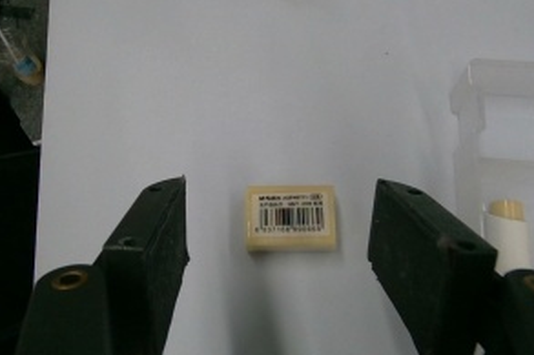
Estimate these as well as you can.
**Question:** The small cream eraser less wide than 0.7 in?
**Answer:** nope

